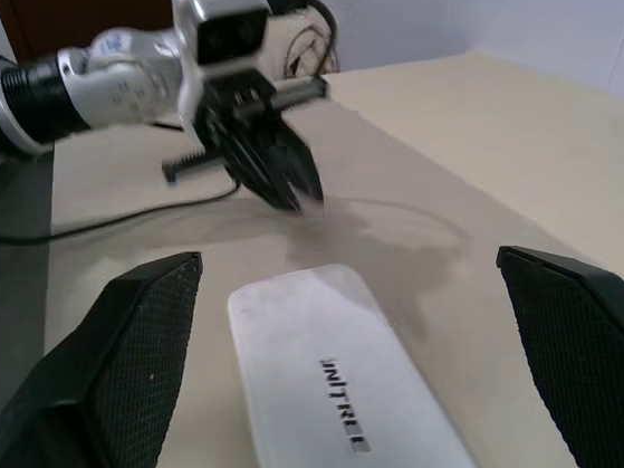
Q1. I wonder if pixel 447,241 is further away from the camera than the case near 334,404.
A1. Yes

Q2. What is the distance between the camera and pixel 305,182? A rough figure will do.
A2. Around 23 cm

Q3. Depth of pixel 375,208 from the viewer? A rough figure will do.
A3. Around 42 cm

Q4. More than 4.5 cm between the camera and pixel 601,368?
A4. Yes

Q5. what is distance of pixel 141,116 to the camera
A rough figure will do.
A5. Around 34 cm

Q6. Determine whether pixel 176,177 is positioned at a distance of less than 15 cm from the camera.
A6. No

